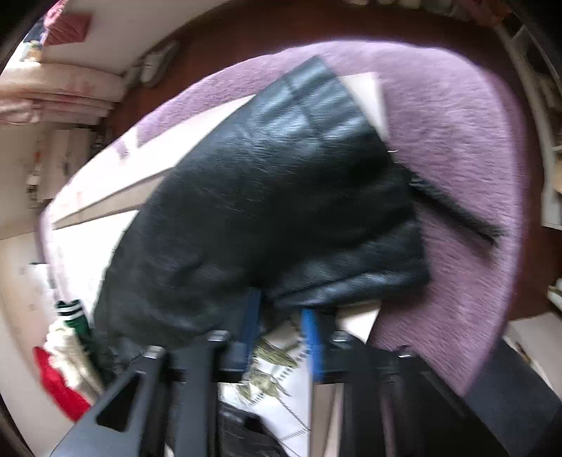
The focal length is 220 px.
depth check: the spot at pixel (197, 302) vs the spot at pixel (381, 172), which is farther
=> spot at pixel (197, 302)
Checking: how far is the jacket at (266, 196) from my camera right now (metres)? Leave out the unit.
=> 0.096
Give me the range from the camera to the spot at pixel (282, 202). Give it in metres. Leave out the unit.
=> 0.094
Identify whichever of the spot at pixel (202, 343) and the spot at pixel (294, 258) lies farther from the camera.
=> spot at pixel (294, 258)
